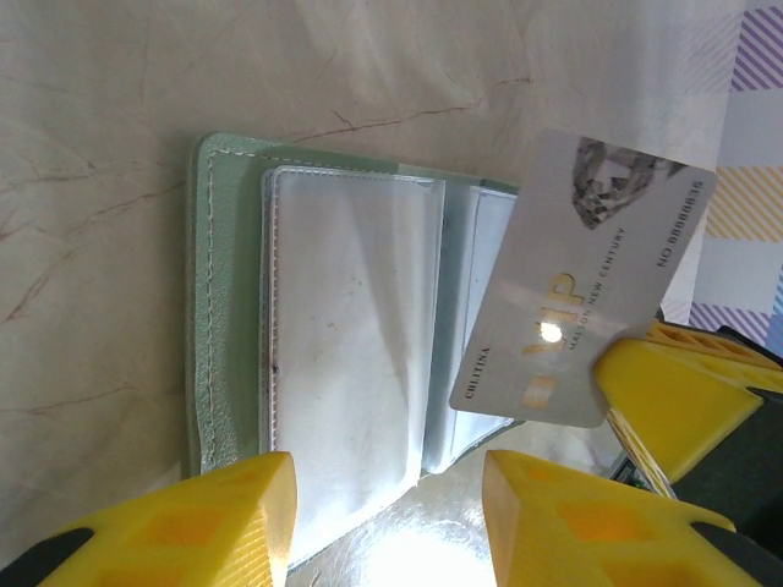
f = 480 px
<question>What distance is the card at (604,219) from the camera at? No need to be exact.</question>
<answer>0.13 m</answer>
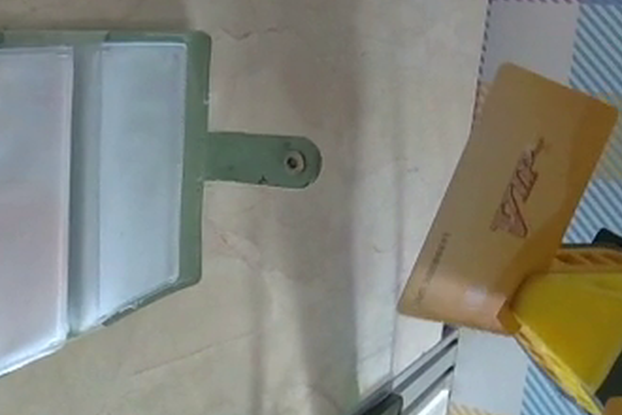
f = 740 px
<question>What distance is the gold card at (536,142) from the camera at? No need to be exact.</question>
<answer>0.23 m</answer>
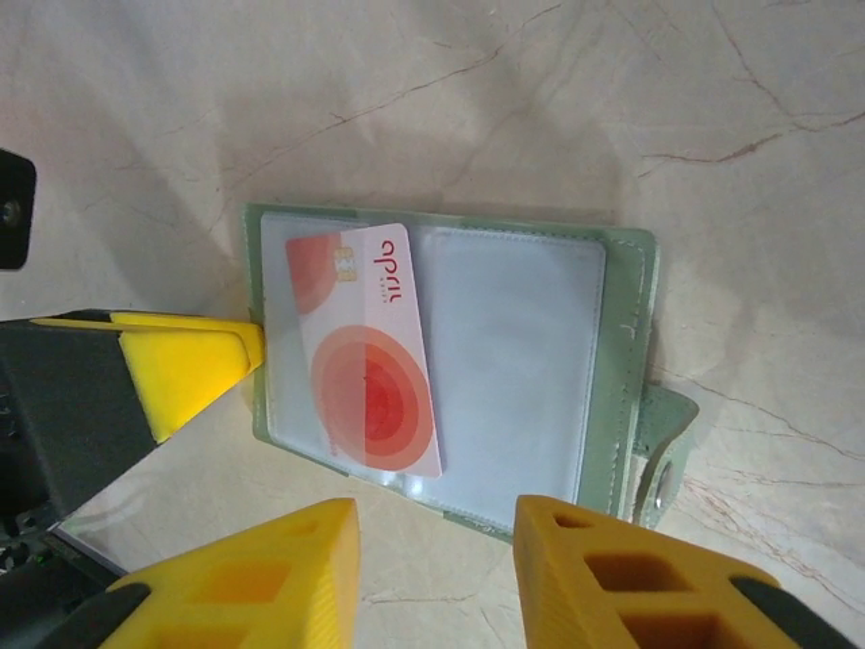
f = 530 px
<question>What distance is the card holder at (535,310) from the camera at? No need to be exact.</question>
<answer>0.15 m</answer>
